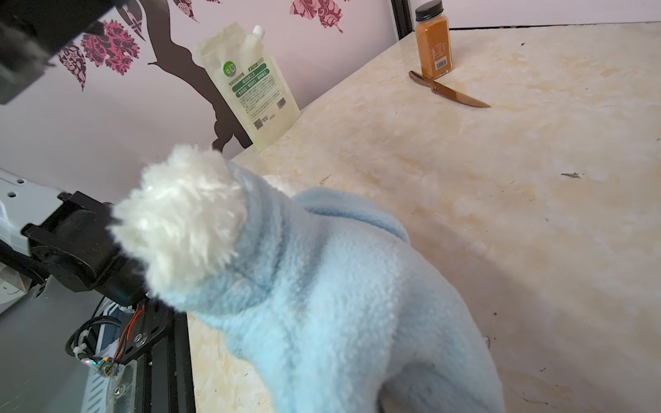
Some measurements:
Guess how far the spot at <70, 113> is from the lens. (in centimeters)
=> 52.6 centimetres.
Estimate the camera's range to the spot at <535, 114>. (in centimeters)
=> 34.2 centimetres.
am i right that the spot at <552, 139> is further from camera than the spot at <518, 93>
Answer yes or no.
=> No.
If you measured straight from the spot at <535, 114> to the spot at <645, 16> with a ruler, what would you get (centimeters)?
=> 25.3 centimetres.
